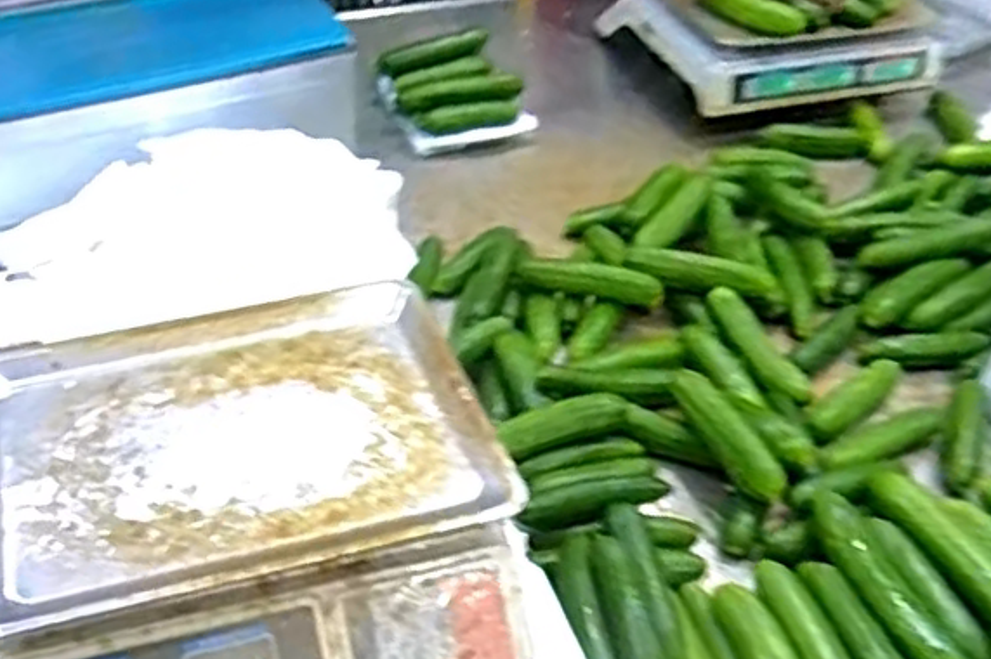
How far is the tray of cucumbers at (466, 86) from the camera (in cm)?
125.7
